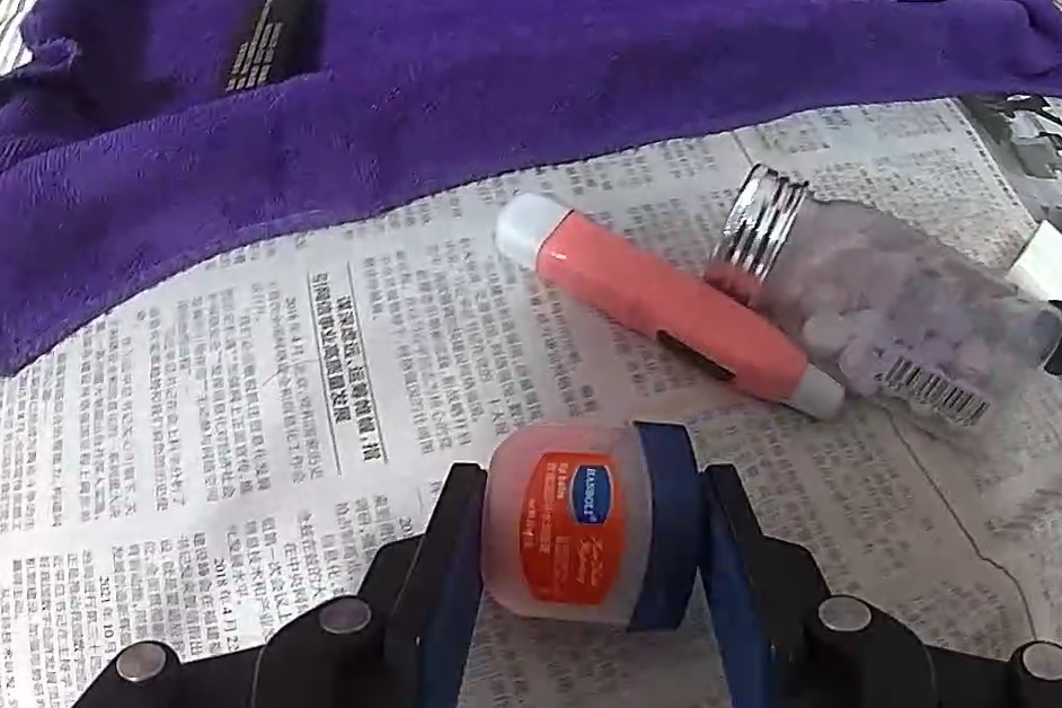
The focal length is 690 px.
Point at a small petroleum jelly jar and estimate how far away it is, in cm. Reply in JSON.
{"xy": [592, 514], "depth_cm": 10.6}
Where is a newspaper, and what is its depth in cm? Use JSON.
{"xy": [210, 463], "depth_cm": 12.9}
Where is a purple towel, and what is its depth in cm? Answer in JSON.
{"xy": [135, 174], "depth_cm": 12.7}
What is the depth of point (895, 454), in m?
0.15
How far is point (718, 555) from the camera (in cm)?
10.1
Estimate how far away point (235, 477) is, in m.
0.13
